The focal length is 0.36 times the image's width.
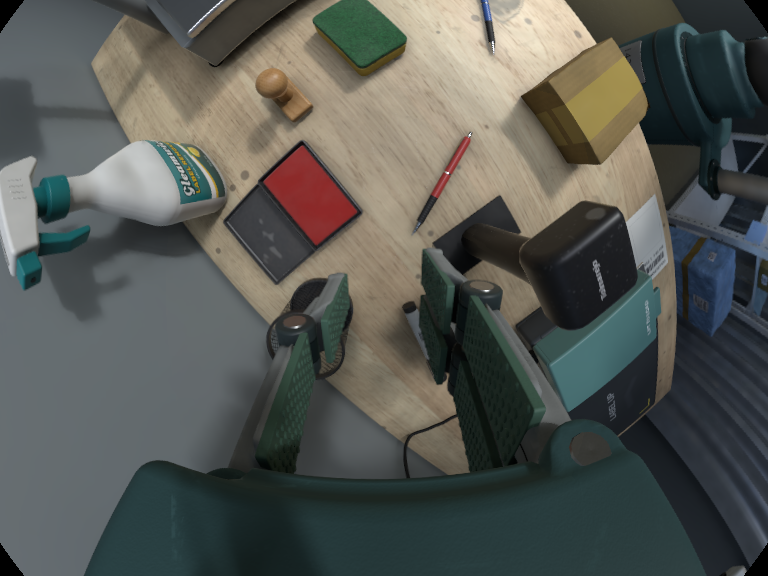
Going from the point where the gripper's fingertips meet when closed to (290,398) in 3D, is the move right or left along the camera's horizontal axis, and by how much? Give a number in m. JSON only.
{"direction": "left", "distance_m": 0.032}

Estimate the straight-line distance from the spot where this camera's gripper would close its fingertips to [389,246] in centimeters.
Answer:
16.1

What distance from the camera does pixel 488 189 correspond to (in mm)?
300

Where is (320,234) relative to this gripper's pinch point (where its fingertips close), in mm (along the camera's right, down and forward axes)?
(-73, -71, 130)

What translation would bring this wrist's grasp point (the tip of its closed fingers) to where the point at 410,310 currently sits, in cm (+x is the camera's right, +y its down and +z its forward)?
(3.2, 1.7, 16.3)

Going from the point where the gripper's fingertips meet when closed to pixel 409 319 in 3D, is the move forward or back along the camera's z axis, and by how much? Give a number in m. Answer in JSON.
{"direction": "forward", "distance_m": 0.170}

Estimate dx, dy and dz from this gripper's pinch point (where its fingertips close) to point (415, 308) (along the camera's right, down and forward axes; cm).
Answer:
(3.8, 1.5, 16.5)

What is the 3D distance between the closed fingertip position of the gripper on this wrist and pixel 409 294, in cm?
17.6

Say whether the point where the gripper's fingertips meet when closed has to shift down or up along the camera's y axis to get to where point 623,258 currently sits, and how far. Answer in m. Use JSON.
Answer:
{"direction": "up", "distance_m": 0.029}

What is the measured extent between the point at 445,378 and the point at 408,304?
12.9 cm

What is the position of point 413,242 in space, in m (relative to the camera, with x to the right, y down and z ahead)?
(0.035, -0.054, 0.324)

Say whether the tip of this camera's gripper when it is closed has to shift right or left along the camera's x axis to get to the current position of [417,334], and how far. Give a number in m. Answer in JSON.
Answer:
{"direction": "right", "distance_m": 0.042}

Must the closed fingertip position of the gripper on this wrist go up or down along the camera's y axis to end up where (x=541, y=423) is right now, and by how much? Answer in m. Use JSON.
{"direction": "down", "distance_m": 0.023}

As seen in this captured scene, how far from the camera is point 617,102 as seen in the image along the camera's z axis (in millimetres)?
188

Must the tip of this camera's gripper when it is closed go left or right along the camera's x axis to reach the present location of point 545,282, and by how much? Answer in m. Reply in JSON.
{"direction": "right", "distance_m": 0.098}

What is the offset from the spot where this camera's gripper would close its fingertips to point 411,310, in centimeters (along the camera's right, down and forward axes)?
(3.3, 1.7, 16.3)

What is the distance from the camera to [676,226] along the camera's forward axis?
3.211 ft

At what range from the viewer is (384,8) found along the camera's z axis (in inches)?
8.36
